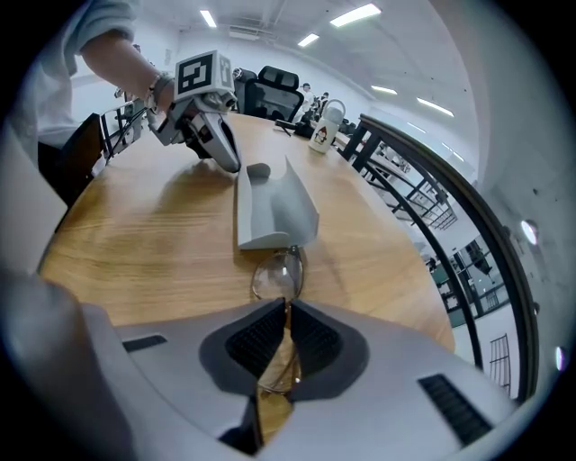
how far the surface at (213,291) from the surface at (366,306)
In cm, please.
Approximately 19.0 cm
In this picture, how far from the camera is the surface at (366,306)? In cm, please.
Approximately 15.7 cm
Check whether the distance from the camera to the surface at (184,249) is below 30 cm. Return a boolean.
True
